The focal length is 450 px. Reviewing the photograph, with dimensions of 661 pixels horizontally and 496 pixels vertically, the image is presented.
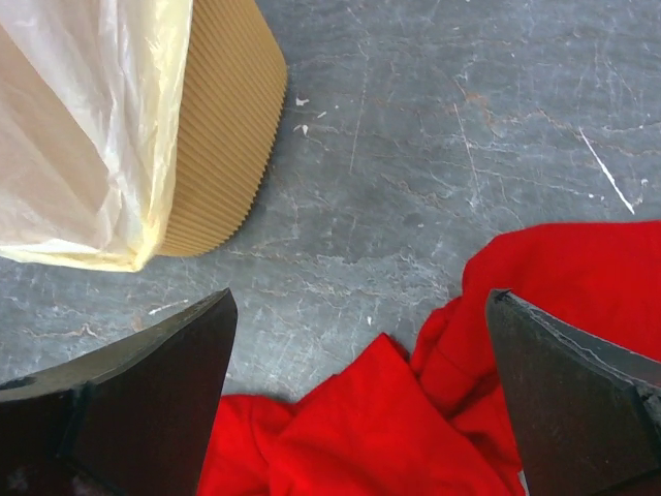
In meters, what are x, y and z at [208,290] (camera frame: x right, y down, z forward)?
(-0.091, 0.032, 0.342)

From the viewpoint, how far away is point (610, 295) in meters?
0.257

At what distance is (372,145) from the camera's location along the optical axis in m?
0.335

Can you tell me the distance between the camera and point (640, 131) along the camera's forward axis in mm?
284

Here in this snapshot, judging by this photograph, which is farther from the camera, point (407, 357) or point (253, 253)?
point (253, 253)

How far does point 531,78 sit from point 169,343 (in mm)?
315

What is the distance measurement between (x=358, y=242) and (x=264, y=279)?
7.4cm

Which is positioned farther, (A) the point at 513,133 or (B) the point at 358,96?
(B) the point at 358,96

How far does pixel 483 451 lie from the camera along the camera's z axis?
24.4 cm

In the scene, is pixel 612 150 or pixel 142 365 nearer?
pixel 142 365

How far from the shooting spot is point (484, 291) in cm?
26.8

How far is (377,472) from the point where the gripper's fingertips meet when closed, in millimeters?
152

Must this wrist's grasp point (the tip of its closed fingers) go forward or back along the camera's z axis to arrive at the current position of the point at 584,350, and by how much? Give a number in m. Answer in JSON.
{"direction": "back", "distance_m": 0.062}

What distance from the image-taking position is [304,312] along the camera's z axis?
1.042ft

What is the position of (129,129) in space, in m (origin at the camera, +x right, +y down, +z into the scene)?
(-0.087, -0.052, 0.201)

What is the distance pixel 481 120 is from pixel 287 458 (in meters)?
0.261

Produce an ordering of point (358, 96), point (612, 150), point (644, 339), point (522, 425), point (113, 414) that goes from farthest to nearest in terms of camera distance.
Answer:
point (358, 96)
point (612, 150)
point (644, 339)
point (522, 425)
point (113, 414)

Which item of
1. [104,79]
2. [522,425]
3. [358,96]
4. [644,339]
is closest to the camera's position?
[522,425]

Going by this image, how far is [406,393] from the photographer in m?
0.264

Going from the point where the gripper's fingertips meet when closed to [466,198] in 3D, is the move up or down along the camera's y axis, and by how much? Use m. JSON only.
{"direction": "up", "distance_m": 0.051}

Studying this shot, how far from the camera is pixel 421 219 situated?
31.0cm

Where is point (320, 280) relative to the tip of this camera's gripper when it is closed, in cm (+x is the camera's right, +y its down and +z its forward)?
(-1.6, 0.6, 17.1)

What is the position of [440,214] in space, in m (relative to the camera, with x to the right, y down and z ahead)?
(0.077, -0.023, 0.308)

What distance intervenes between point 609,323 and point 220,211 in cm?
25.1

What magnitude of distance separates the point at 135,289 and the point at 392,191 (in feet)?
0.700

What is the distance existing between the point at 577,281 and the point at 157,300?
0.298 metres

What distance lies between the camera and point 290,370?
1.016 feet
